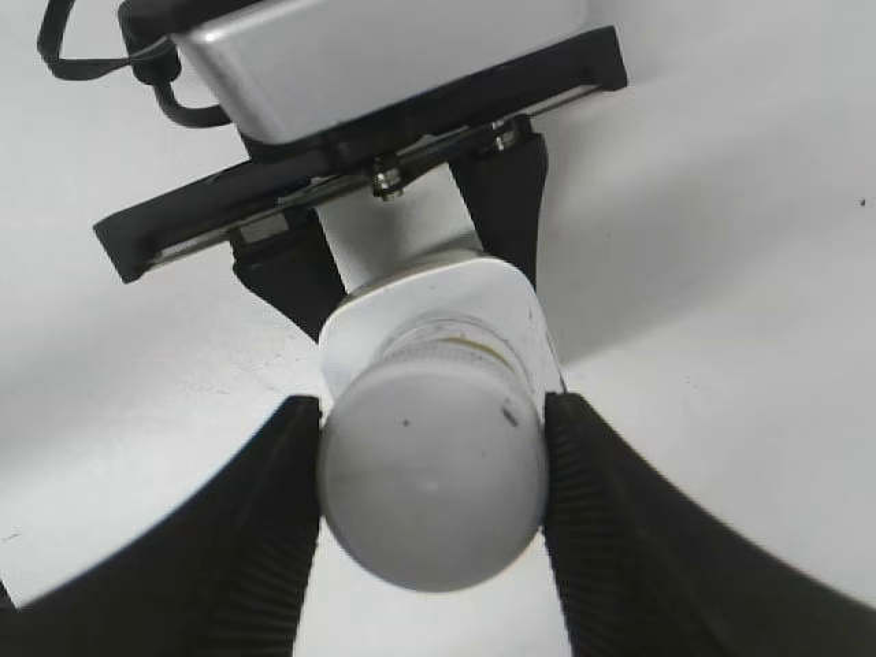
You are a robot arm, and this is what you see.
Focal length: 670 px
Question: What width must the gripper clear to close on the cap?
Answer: roughly 3.6 centimetres

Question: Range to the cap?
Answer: 10.6 centimetres, roughly.

